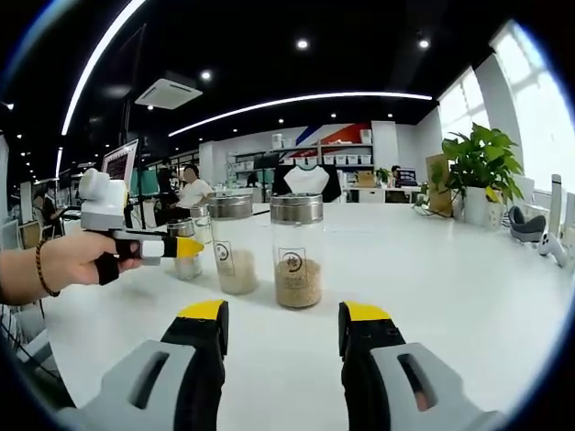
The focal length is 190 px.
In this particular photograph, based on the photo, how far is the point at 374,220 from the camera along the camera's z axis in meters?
0.60

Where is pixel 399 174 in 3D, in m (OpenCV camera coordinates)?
(1.866, -0.678, 2.785)

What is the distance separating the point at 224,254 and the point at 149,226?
2237 mm

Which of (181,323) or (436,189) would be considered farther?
(436,189)

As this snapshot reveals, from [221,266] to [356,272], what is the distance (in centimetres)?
19.1

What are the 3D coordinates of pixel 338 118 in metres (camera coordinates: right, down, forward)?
(1.438, -2.689, 4.766)

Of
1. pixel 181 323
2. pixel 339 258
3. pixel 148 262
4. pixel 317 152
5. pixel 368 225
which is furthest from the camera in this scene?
pixel 317 152

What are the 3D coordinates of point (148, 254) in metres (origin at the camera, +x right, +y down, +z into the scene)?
(-0.166, 0.047, 0.184)

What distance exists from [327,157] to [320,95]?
6.274ft

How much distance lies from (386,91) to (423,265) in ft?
13.67

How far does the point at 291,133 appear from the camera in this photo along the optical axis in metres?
5.26

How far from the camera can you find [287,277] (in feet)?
0.62

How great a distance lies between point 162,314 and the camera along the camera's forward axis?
16.6cm

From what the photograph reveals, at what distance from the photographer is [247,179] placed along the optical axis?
5.31 meters

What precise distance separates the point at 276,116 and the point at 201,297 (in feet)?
18.69

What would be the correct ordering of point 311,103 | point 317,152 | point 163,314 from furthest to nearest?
point 317,152, point 311,103, point 163,314

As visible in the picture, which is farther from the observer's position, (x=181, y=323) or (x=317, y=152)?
(x=317, y=152)

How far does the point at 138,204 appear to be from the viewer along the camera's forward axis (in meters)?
1.49

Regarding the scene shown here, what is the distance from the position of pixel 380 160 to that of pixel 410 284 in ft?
16.71

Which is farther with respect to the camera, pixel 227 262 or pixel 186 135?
pixel 186 135

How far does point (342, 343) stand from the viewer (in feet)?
0.27

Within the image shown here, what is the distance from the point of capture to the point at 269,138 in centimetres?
530.1

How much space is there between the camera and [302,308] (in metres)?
0.20
